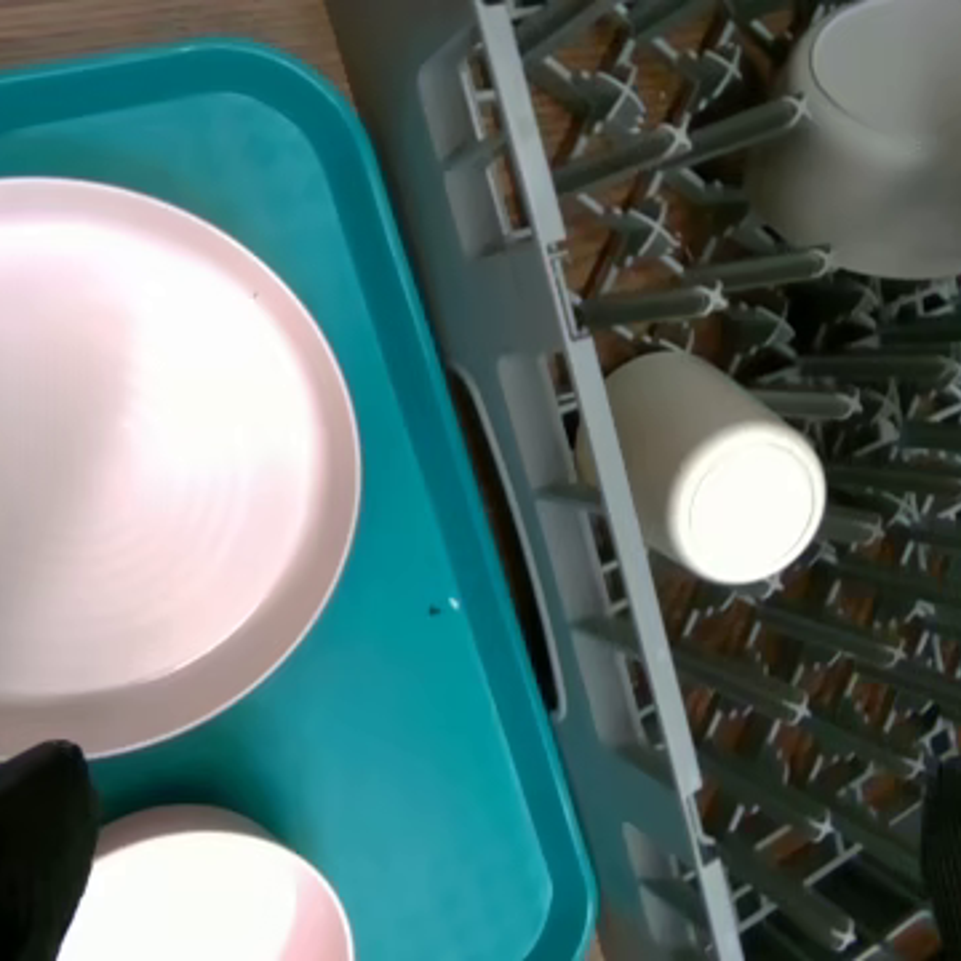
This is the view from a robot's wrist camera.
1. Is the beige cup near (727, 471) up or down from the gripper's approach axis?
down
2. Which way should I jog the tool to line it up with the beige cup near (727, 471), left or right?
right
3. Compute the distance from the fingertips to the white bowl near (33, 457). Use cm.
about 25.1 centimeters
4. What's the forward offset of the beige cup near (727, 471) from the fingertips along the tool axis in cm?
about 18.2 centimeters
